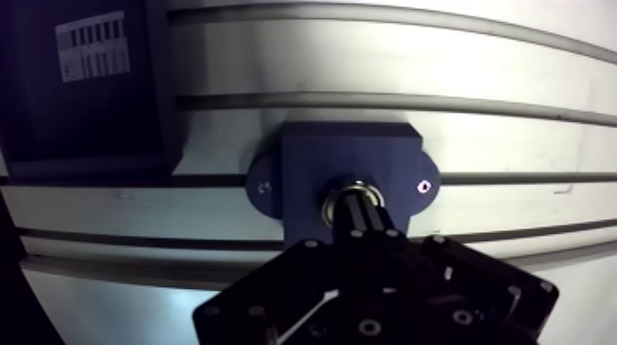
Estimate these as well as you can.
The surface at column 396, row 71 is 0 millimetres above the table.
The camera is 192 millimetres above the table.
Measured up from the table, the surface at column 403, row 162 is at 25 millimetres.
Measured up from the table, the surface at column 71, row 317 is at 16 millimetres.
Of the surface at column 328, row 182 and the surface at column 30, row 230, the surface at column 30, row 230 is lower.
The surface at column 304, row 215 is 25 millimetres above the table.
